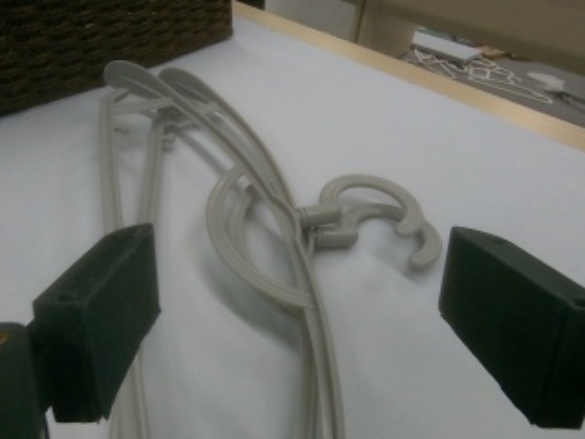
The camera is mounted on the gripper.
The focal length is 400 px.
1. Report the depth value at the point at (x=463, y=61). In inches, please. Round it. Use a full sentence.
The camera sees the point at (x=463, y=61) at a depth of 82 inches.
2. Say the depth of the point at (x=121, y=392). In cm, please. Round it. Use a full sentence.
From the lens, the point at (x=121, y=392) is about 17 centimetres away.
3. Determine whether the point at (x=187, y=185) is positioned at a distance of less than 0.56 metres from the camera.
Yes.
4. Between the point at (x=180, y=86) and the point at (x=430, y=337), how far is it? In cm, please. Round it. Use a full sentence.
The point at (x=180, y=86) lies at a distance from the point at (x=430, y=337) of about 29 centimetres.
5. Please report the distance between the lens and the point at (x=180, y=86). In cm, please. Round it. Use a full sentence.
The point at (x=180, y=86) has a depth from the camera of 36 centimetres.
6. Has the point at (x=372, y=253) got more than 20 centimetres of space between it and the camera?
Yes.
